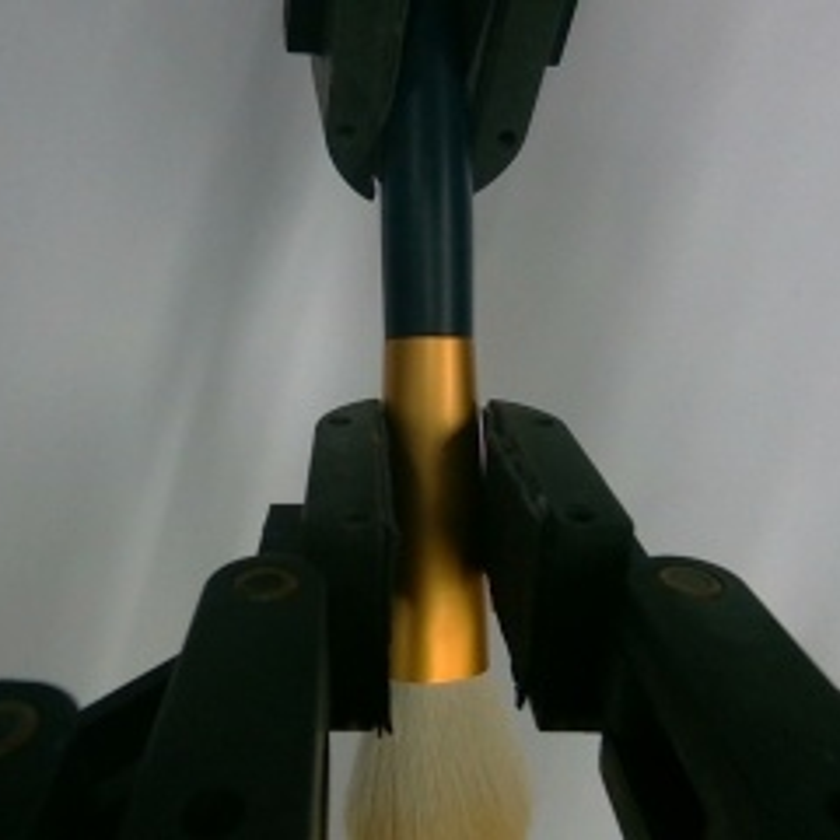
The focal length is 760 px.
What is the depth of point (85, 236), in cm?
14.7
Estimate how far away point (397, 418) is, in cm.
8.5
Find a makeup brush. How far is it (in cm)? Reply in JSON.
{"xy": [439, 789], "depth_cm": 7.9}
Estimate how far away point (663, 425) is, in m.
0.180
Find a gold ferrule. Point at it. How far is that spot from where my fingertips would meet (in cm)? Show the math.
Where the fingertips would meet: pixel (429, 463), depth ≈ 11.2 cm
Gold ferrule: pixel (439, 656), depth ≈ 8.2 cm
Forward = object depth - fingertip depth = 8.2 - 11.2 = -3.0 cm
Right of the fingertips ≈ -0.1 cm
Down from the fingertips ≈ 1.9 cm
Straight-line distance = sqrt(forward^2 + right^2 + down^2) = sqrt((-3.0)^2 + (-0.1)^2 + 1.9^2) = 3.6 cm
